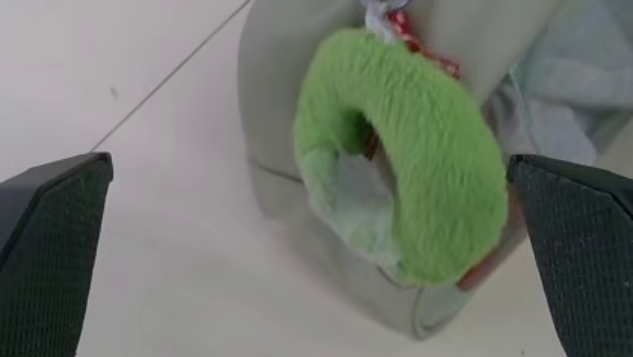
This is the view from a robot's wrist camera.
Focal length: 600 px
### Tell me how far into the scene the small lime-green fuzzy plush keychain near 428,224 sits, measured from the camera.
13.8cm

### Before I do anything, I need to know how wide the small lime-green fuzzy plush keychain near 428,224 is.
6.7cm

